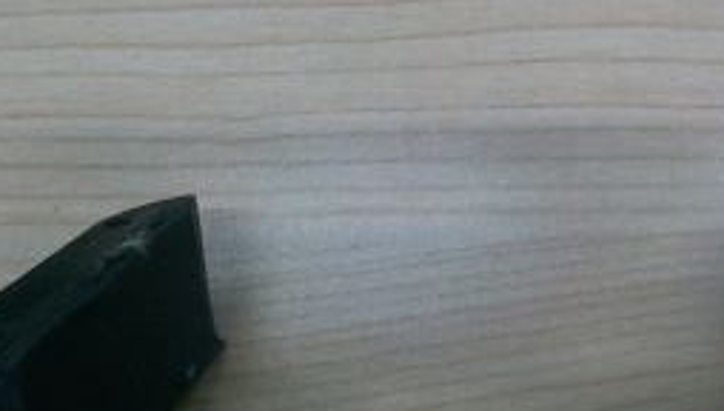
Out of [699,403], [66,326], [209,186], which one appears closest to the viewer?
[66,326]

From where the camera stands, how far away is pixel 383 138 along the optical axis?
0.122 m

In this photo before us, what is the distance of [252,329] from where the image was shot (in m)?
0.112

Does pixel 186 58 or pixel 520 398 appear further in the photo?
pixel 186 58

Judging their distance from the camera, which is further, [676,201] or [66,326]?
[676,201]

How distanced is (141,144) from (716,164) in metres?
0.112

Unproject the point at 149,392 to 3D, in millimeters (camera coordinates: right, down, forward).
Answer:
(-25, 22, 79)

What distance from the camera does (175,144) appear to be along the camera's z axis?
5.05 inches

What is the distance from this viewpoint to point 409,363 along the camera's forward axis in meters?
0.106

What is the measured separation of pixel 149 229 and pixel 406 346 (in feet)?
0.157

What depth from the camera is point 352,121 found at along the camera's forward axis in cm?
12.5

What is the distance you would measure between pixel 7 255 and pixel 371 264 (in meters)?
0.067

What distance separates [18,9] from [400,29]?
3.31 inches

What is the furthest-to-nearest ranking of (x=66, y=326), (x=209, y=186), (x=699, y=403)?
(x=209, y=186) > (x=699, y=403) > (x=66, y=326)

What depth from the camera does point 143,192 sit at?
4.93 inches

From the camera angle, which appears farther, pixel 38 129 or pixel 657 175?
pixel 38 129

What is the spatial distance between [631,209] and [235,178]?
75 millimetres

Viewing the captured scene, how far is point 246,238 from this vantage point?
0.118 m

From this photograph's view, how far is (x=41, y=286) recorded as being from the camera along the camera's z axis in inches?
2.75

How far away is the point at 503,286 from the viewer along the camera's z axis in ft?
0.355

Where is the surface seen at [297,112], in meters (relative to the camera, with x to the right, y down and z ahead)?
(-0.012, -0.019, 0.127)

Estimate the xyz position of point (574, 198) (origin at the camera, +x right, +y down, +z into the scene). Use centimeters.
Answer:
(4.0, -0.1, 11.2)

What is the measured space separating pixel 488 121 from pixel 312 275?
0.045m
